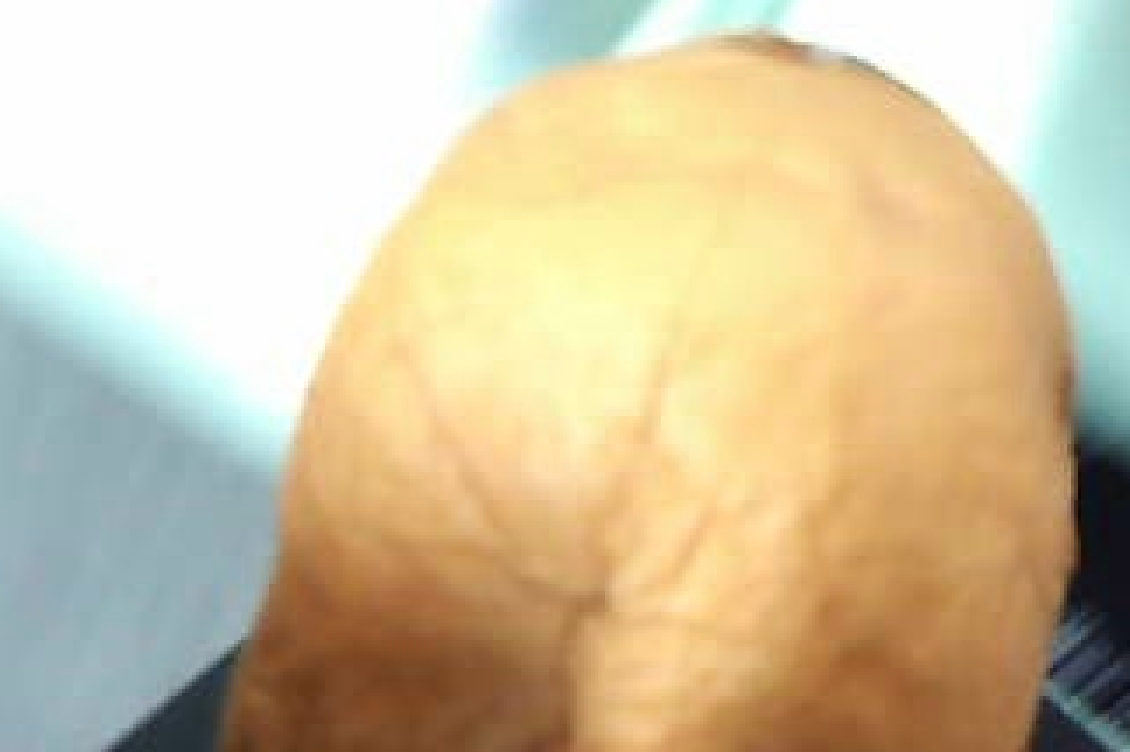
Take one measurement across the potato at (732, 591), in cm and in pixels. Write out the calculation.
Physical span ≈ 4.3 cm
Endpoints: (272, 587), (1063, 595)
Apparent span = √((1063 - 272)² + (595 - 587)²) = 791 px
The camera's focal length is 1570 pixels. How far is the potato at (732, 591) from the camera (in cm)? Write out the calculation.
Depth = focal length · physical span / apparent span = 1570 · 4.3 / 791 = 8.5 cm
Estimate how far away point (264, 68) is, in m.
0.218
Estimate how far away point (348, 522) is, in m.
0.084
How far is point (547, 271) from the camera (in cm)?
8.1
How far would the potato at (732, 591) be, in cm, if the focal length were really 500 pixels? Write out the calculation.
Depth = focal length · physical span / apparent span = 500 · 4.3 / 791 = 2.7 cm
